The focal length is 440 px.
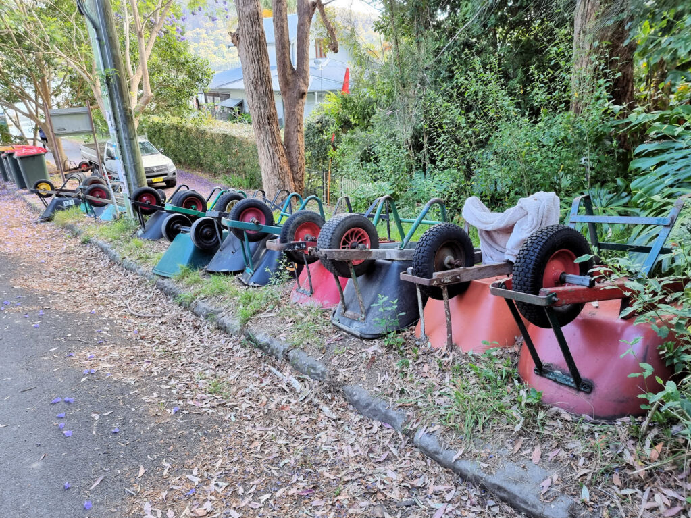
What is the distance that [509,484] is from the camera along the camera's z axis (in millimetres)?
2438

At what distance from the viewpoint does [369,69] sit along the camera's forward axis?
9488mm

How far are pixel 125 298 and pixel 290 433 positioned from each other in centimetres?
417

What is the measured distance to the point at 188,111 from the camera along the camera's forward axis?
57.6ft

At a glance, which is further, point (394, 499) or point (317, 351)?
point (317, 351)

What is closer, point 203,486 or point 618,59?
point 203,486

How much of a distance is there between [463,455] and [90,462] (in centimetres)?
257

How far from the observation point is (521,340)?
3.39 m

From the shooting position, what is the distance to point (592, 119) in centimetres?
482

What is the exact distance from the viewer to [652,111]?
5430mm

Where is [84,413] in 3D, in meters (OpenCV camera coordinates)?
(-2.18, 1.29, 3.69)

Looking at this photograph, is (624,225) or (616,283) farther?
(624,225)

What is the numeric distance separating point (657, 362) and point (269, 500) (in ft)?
8.01

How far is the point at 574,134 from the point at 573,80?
0.64m

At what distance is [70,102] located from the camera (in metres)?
20.2

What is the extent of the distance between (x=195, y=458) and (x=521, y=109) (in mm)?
7435

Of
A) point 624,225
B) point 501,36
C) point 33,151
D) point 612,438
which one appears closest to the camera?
point 612,438

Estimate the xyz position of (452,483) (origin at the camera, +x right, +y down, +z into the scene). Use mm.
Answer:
(645, 1347, 2651)

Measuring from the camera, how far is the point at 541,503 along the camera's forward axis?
2.31 m

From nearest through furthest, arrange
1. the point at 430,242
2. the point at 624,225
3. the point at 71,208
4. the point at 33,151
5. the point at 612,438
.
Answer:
the point at 612,438 → the point at 430,242 → the point at 624,225 → the point at 71,208 → the point at 33,151

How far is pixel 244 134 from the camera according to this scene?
16436mm

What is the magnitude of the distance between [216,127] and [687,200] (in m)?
18.5

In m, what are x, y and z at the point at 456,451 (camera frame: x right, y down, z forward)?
(0.69, 1.20, 2.74)
